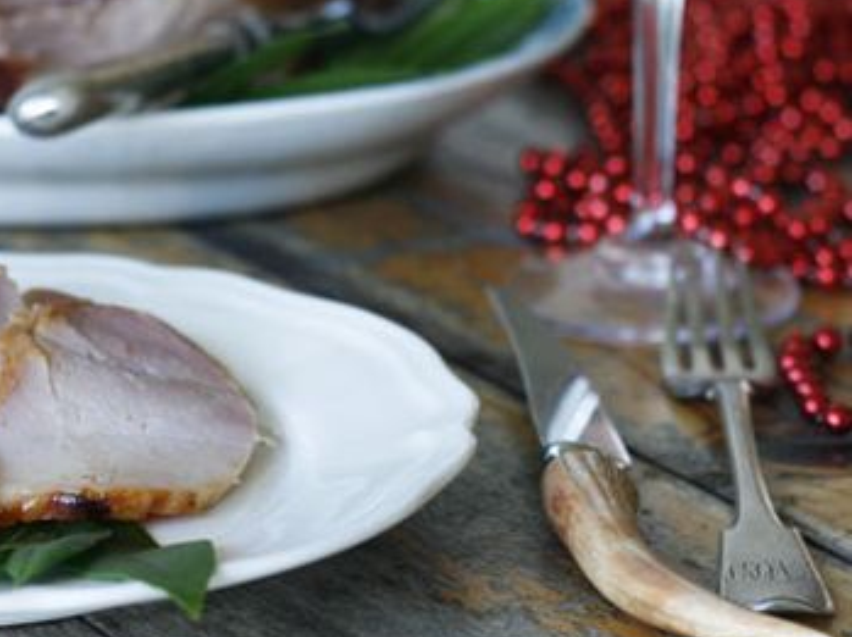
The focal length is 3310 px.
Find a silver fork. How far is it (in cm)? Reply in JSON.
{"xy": [728, 384], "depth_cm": 92.3}
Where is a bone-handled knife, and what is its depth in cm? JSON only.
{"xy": [613, 503], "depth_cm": 81.5}
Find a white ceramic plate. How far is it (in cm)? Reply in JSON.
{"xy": [269, 525], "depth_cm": 79.5}
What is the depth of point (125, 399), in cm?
81.4
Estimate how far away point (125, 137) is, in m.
1.05
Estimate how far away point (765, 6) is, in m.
1.22
